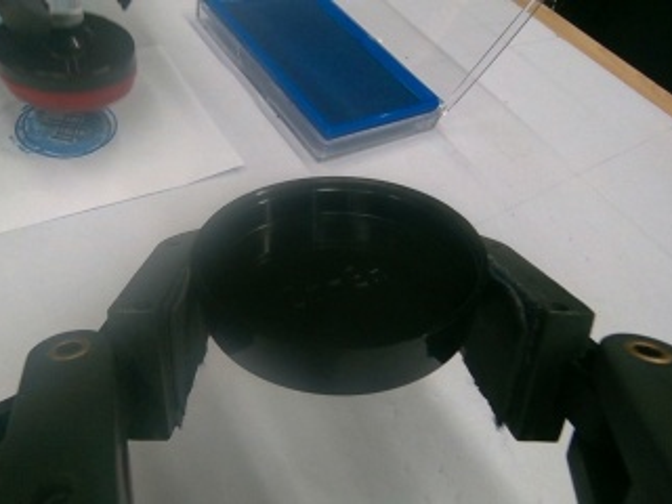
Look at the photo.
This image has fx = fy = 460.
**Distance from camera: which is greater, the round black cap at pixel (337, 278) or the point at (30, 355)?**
The round black cap at pixel (337, 278).

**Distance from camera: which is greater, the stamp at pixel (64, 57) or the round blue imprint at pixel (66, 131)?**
The round blue imprint.

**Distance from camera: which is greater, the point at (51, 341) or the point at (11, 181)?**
The point at (11, 181).

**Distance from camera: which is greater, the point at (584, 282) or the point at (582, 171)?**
The point at (582, 171).

